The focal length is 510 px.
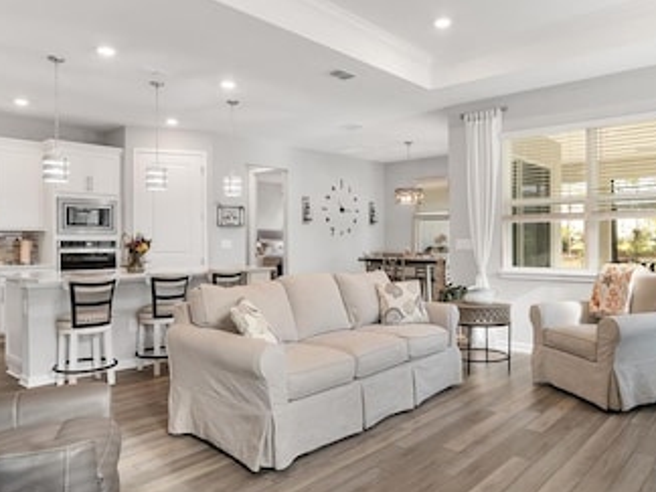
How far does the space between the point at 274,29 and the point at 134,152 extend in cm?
406

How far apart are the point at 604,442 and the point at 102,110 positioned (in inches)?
237

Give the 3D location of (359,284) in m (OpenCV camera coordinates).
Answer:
(0.28, 0.31, 4.15)

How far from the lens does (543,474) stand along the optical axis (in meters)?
2.57

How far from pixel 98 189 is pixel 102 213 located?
316 millimetres

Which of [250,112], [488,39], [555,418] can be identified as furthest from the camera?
[250,112]

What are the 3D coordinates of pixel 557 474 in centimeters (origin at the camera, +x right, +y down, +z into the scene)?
(119, 117, 257)

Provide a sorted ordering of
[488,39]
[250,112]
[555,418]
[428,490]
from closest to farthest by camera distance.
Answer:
[428,490], [555,418], [488,39], [250,112]

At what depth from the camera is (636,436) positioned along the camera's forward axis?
2994 millimetres

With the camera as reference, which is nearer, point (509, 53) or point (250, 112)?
point (509, 53)

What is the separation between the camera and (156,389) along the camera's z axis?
14.1 ft

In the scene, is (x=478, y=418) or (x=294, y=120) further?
(x=294, y=120)

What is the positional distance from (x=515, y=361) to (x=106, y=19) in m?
4.45

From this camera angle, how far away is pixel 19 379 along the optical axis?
4.61 meters

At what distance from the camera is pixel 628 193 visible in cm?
463

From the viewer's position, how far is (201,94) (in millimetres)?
5377

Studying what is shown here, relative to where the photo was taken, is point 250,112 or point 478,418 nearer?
point 478,418

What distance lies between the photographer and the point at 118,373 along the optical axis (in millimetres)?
4840

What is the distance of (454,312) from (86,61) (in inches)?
148

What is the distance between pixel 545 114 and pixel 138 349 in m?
4.64

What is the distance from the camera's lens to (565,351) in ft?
12.3

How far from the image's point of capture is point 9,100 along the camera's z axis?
19.2 ft

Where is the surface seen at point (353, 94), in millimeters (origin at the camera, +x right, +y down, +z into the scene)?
(285, -1562, 5205)
